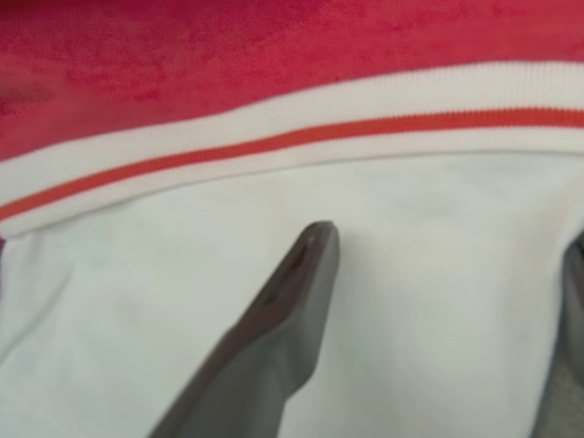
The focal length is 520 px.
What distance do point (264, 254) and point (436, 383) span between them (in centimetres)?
4.7

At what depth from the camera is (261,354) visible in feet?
0.259

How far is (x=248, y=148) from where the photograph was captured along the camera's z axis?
12.7 centimetres

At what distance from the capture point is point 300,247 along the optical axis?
100 millimetres

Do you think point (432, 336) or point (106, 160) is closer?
point (432, 336)

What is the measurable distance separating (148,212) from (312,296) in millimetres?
64

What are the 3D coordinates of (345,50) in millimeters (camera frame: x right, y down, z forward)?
(12, -38, 117)

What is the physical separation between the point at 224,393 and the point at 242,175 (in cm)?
6.5

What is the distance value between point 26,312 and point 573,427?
0.137 m

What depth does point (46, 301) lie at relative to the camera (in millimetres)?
151

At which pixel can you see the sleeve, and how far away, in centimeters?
(168, 289), 13.2 centimeters

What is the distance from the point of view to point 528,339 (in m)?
0.087

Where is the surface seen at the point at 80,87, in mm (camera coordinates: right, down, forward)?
(-50, -32, 140)

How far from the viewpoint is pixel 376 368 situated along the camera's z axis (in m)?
0.103

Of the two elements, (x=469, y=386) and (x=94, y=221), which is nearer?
(x=469, y=386)

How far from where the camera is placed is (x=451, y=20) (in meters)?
0.106

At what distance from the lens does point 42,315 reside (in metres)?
0.151

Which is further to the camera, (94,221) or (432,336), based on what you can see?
(94,221)
